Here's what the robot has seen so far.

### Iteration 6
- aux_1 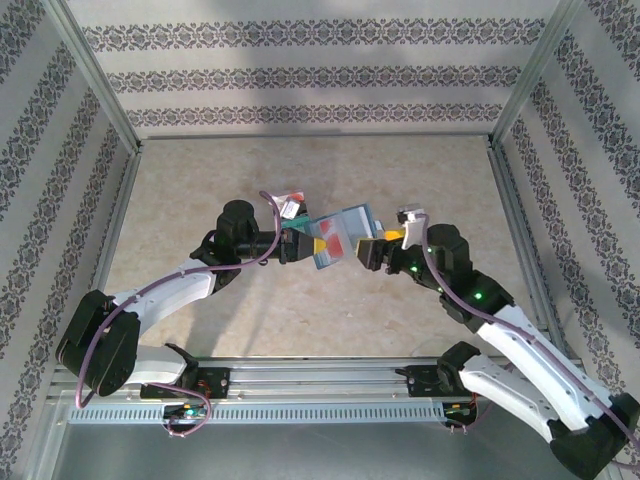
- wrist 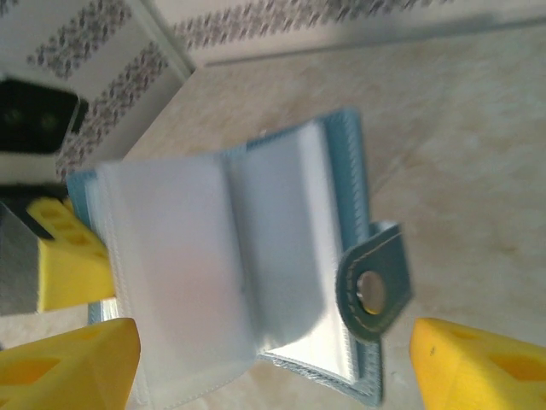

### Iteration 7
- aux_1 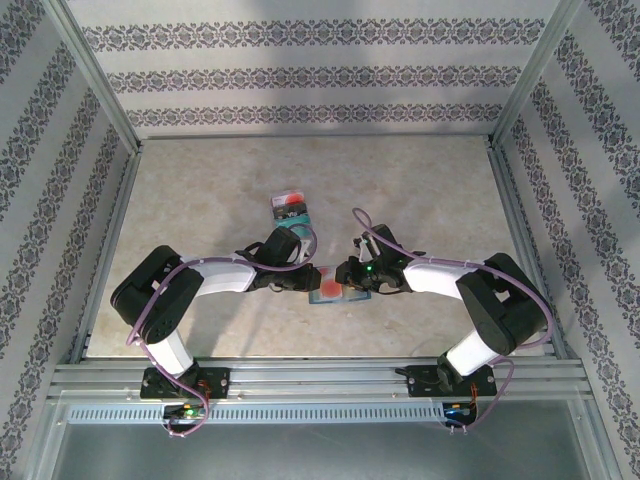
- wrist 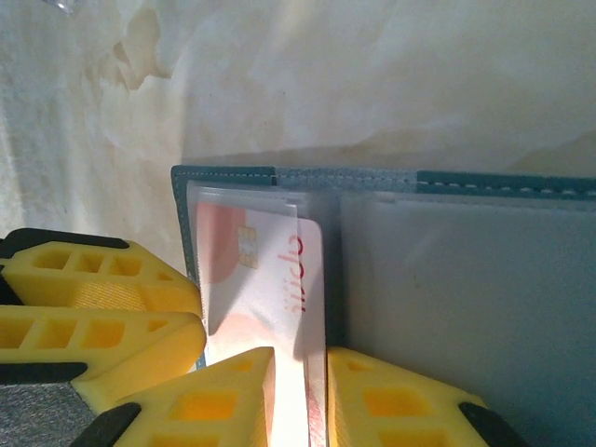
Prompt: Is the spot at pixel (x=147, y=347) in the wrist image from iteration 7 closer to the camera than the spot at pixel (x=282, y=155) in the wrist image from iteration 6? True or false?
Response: True

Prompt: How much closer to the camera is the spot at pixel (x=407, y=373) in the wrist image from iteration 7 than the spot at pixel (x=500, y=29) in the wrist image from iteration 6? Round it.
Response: 16 inches

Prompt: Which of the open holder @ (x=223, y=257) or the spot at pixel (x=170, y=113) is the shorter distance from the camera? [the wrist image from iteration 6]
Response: The open holder @ (x=223, y=257)

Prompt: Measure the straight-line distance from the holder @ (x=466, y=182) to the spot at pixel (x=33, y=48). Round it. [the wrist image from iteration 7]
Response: Approx. 11 inches

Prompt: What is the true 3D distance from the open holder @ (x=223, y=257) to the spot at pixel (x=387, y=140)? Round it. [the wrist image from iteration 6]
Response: Approx. 14 inches

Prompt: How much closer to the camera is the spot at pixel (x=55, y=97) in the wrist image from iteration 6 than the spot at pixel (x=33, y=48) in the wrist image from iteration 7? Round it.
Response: 2 inches

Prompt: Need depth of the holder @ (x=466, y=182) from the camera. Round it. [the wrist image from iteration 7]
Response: Approx. 3 inches

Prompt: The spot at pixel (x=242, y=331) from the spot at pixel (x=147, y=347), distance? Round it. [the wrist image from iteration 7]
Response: Approx. 1 inch

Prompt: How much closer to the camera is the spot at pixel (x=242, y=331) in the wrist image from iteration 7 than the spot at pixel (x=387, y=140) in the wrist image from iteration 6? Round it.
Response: 13 inches

